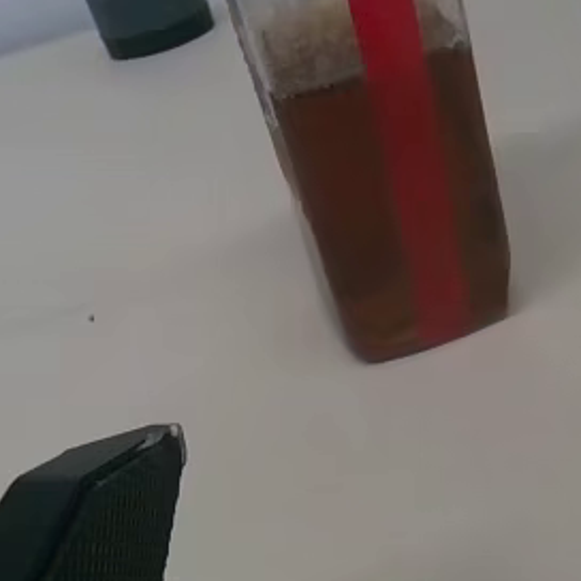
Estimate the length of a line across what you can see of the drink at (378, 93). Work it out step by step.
True span ≈ 4.3 cm
Endpoints: (262, 115), (477, 76)
Apparent span = √((477 − 262)² + (115 − 76)²) = 219 px
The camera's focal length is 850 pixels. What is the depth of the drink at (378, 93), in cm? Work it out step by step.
Depth = focal length × true span ÷ apparent span = 850 × 4.3 ÷ 219 = 16.7 cm
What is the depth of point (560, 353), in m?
0.182
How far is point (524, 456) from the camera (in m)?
0.160
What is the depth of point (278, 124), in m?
0.166
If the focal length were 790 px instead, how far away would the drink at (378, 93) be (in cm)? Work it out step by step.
Depth = focal length × true span ÷ apparent span = 790 × 4.3 ÷ 219 = 15.5 cm
